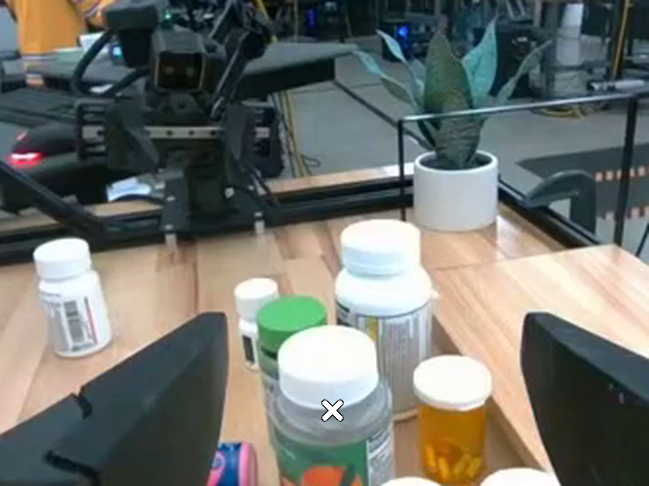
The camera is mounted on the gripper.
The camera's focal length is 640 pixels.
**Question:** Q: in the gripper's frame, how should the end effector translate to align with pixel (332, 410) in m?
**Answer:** left: 0.007 m and down: 0.131 m

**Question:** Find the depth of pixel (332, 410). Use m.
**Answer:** about 0.301 m

